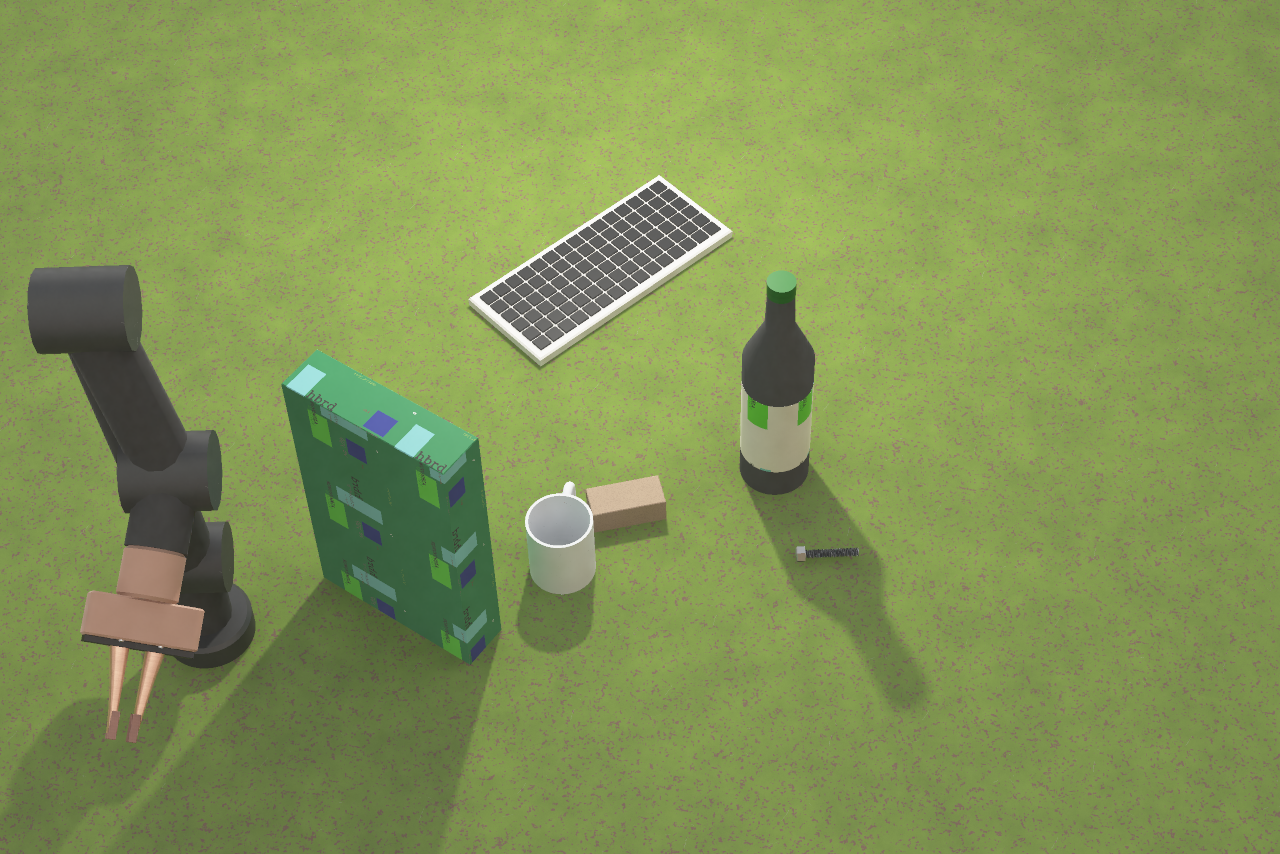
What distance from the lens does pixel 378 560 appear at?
91.12 inches

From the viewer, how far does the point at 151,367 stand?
6.336ft

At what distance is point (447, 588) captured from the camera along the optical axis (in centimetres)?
226.1

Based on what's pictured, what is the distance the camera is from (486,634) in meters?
2.351

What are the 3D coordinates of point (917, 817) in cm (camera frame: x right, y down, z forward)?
(27.2, 38.3, 222.9)

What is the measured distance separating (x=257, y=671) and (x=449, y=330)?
0.499 m

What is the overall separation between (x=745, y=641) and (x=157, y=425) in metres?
0.708

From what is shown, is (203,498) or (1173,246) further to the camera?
(1173,246)

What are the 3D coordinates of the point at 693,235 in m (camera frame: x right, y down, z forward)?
(0.064, -0.228, 2.711)

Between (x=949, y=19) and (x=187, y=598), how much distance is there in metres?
1.304

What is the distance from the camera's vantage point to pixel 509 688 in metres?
2.333

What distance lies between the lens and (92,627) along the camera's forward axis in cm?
194.2

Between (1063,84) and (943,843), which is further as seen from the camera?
(1063,84)

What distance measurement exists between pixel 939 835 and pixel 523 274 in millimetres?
854

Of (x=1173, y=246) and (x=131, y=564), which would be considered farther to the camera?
(x=1173, y=246)

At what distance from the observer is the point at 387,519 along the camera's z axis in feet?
7.342

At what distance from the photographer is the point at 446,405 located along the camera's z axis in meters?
2.574

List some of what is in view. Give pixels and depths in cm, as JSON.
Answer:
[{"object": "box", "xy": [395, 504], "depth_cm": 220.5}, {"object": "bolt", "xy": [824, 552], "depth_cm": 241.9}]
